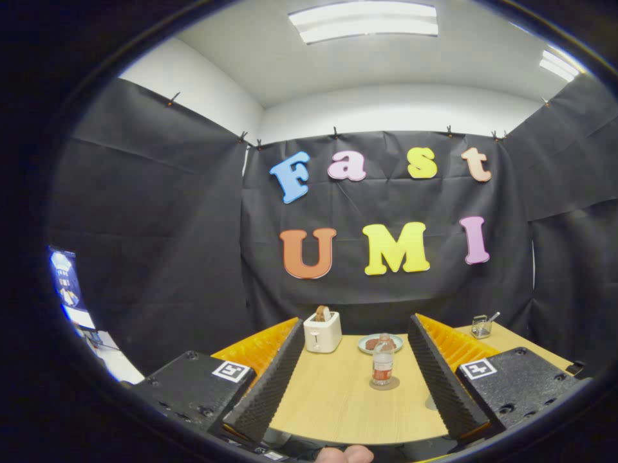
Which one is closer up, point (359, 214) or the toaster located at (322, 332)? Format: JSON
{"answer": "toaster located at (322, 332)"}

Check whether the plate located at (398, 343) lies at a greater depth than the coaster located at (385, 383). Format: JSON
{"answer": true}

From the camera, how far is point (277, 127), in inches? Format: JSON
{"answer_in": 78.7}

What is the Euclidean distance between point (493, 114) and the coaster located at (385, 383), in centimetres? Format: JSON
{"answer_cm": 271.8}

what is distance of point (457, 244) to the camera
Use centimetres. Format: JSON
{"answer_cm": 90.0}

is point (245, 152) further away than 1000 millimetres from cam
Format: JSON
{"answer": true}

